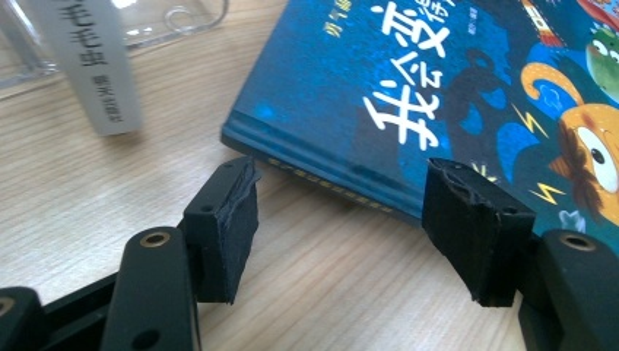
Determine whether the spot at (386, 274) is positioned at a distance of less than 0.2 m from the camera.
yes
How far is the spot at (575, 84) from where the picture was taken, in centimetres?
about 18.4 cm
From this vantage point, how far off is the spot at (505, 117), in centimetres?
about 15.2 cm
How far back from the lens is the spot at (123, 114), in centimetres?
about 10.6 cm
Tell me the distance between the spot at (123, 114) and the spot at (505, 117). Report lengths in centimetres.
about 16.5 cm
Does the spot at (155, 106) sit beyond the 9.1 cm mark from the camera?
yes
